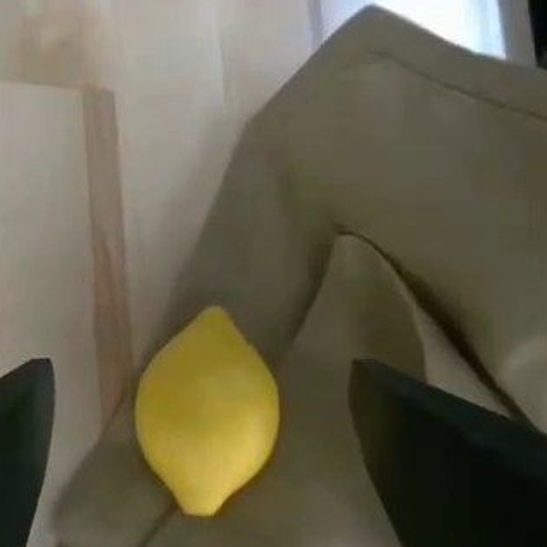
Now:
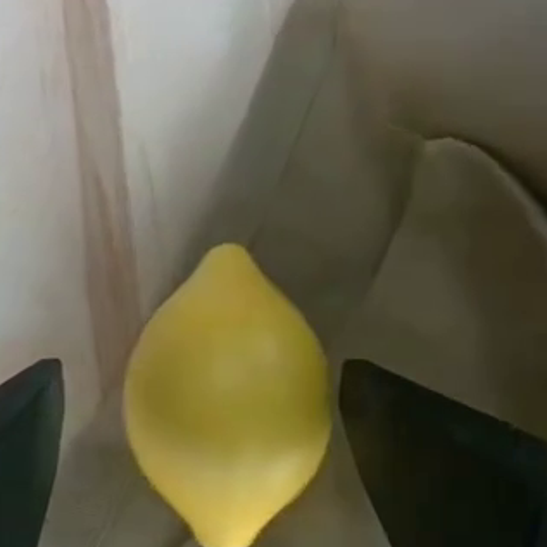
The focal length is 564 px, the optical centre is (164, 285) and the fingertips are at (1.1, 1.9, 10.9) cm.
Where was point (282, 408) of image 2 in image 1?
[246, 417]
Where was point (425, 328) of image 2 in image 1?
[336, 365]
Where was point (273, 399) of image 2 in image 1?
[240, 411]
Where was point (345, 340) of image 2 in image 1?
[281, 370]
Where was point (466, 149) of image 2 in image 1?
[363, 244]
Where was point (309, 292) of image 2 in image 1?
[255, 334]
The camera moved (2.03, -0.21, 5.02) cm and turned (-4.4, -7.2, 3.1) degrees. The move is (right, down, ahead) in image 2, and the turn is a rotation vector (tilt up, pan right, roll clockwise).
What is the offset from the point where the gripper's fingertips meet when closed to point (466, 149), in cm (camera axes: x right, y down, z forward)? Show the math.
In image 1: (363, 244)
Lens distortion: small
Corrected for the turn = (363, 244) rotated by (4.4, 7.2, -3.1) degrees = (445, 183)
Disparity in y = 183 − 149 = 34 px
Pixels from centre = 183 − 285 = -102 px
Depth = (focal length × move down − pixels from centre × move ahead) / disparity = (564 × (-0.21) − (-102) × 5.02) / 34 = (-118.44 − (-512.04)) / 34 = 393.6 / 34 = 11.6 cm
Right of the camera = (x − centre x) × depth / focal length = (466 − 164) × 11.6 / 564 = 6.2 cm
Down from the camera = (y − centre y) × depth / focal length = (149 − 285) × 11.6 / 564 = -2.8 cm
From the fingertips = (right, down, depth) − fingertips = (6.2, -2.8, 11.6) − (1.1, 1.9, 10.9) = (5.1, -4.7, 0.7) cm
Between the fingers? no
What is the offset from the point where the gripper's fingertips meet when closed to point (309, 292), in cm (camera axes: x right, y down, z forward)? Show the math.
In image 1: (255, 334)
Lens distortion: small
Corrected for the turn = (255, 334) rotated by (4.4, 7.2, -3.1) degrees = (331, 284)
Disparity in x = 331 − 309 = 22 px
Pixels from centre = 331 − 164 = 167 px
Depth = (focal length × move right − pixels from centre × move ahead) / disparity = (564 × 2.03 − 167 × 5.02) / 22 = (1144.92 − 838.34) / 22 = 306.58 / 22 = 13.9 cm
Right of the camera = (x − centre x) × depth / focal length = (309 − 164) × 13.9 / 564 = 3.6 cm
Down from the camera = (y − centre y) × depth / focal length = (292 − 285) × 13.9 / 564 = 0.2 cm
From the fingertips = (right, down, depth) − fingertips = (3.6, 0.2, 13.9) − (1.1, 1.9, 10.9) = (2.5, -1.7, 3.0) cm
Between the fingers? no
